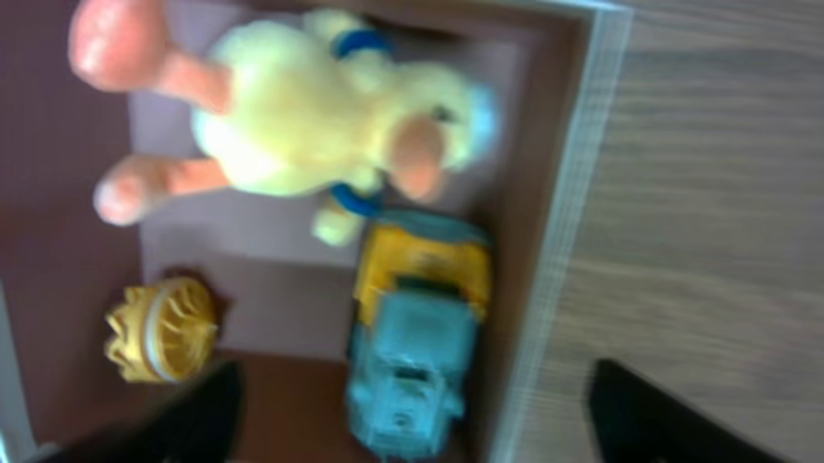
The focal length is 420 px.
Gripper pointing at the yellow ribbed toy with under 2 inches of offset from its axis? Return a boolean.
false
Would the gripper still be short of the yellow ribbed toy after advancing 7.3 inches in the direction it points? Return a boolean.
false
